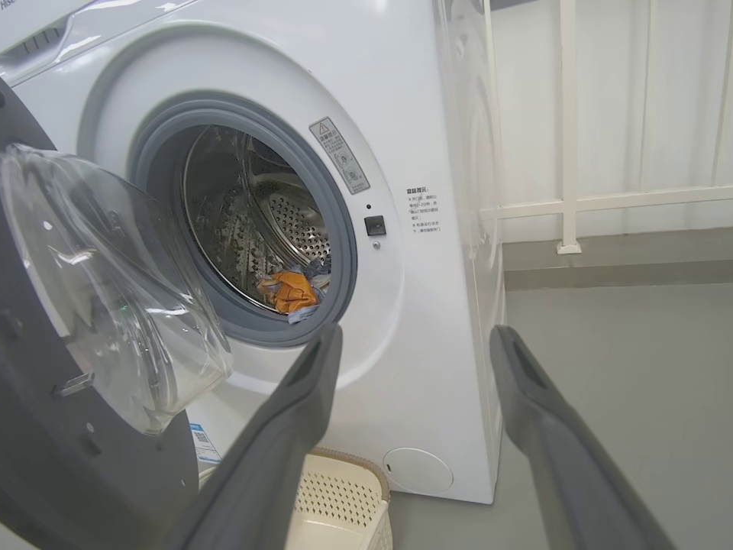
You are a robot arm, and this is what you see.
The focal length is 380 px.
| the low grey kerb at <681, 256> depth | 996 mm |
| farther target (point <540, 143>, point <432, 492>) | point <540, 143> |
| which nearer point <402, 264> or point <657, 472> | point <402, 264> |
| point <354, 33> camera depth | 342 mm |
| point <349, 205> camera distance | 431 mm |
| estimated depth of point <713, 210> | 1093 mm |
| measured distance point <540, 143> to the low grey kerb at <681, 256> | 549 mm |
